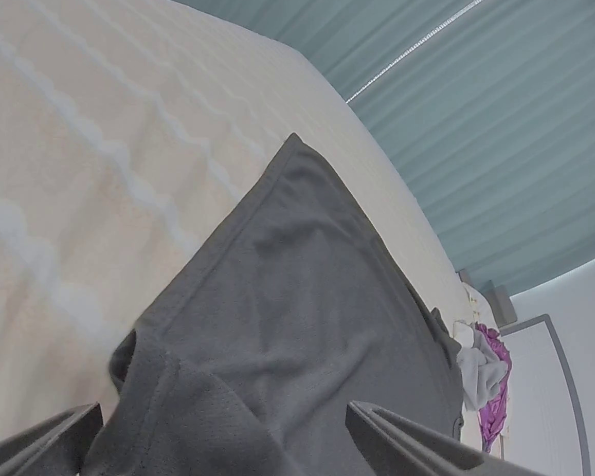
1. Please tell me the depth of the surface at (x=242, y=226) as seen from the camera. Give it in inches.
8 in
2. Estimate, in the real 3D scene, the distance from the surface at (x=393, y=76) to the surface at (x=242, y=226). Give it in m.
1.59 m
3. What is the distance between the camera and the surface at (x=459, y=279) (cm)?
149 cm
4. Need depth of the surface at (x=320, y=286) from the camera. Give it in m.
0.23 m
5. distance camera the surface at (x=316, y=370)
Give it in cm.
18 cm
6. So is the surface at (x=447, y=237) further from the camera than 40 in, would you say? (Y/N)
Y
